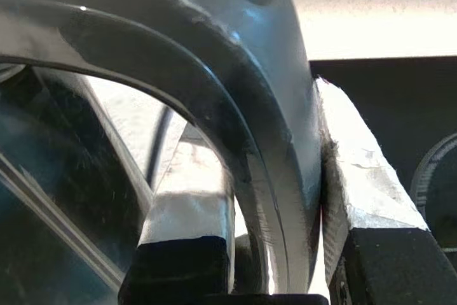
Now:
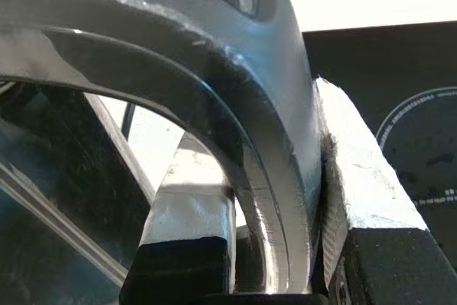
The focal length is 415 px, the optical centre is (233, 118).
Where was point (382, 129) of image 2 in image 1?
[424, 166]
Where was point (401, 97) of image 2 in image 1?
[444, 133]
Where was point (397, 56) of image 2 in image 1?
[439, 89]
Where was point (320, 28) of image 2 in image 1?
[360, 56]
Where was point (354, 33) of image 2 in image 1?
[395, 63]
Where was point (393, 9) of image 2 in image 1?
[435, 39]
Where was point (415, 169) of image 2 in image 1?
out of view
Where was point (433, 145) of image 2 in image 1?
out of view
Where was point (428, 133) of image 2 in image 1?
out of view
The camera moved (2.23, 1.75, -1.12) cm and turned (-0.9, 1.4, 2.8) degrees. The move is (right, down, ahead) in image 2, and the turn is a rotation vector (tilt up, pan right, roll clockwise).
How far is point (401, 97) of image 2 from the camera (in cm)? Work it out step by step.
Match in image 1: (444, 133)
Lens distortion: small
With the camera's turn undone = (444, 133) rotated by (0.9, -1.4, -2.8) degrees = (432, 116)
Parallax in x = 432 − 401 = 31 px
Pixels from centre = 432 − 233 = 199 px
Depth = (focal length × move right − pixels from centre × move ahead) / parallax = (415 × 2.23 − 199 × (-1.12)) / 31 = (925.45 − (-222.88)) / 31 = 1148.33 / 31 = 37.0 cm
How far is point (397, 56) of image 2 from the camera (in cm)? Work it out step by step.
Match in image 1: (439, 89)
Lens distortion: small
With the camera's turn undone = (439, 89) rotated by (0.9, -1.4, -2.8) degrees = (425, 73)
Parallax in x = 425 − 397 = 28 px
Pixels from centre = 425 − 233 = 192 px
Depth = (focal length × move right − pixels from centre × move ahead) / parallax = (415 × 2.23 − 192 × (-1.12)) / 28 = (925.45 − (-215.04)) / 28 = 1140.49 / 28 = 40.7 cm
